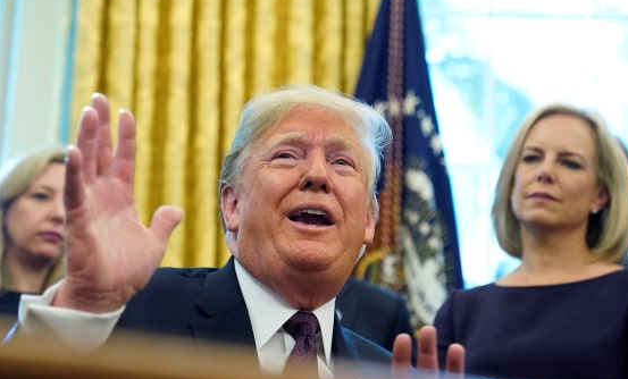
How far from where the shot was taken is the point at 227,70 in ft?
18.4

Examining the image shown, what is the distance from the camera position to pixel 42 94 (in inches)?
224

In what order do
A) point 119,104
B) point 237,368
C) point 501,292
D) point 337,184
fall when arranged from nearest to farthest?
point 237,368 → point 337,184 → point 501,292 → point 119,104

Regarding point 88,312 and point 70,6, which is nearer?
point 88,312

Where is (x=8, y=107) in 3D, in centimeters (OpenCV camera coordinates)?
(-133, -36, 566)

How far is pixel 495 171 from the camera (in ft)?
19.5

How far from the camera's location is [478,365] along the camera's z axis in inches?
127

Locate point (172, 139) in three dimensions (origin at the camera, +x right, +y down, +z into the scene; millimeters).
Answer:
(-598, -213, 5486)

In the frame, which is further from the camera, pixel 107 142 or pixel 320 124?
pixel 320 124

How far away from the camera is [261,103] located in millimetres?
2727

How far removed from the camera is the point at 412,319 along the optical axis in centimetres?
529

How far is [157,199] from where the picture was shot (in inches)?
216

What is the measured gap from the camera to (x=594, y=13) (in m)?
6.14

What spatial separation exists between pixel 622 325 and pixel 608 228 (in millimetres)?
414

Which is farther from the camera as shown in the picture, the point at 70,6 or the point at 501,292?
the point at 70,6

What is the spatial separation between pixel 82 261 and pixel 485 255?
404cm

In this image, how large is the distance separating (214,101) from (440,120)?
3.61 ft

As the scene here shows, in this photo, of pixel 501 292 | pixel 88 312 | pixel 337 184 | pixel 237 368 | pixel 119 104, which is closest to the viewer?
pixel 237 368

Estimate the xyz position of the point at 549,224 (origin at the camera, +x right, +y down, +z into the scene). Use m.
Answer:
(0.63, 0.09, 3.50)

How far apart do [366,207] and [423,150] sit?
2863 mm

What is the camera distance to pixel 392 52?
5577 mm

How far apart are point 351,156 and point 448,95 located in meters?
3.34

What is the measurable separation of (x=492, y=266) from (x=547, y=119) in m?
2.16
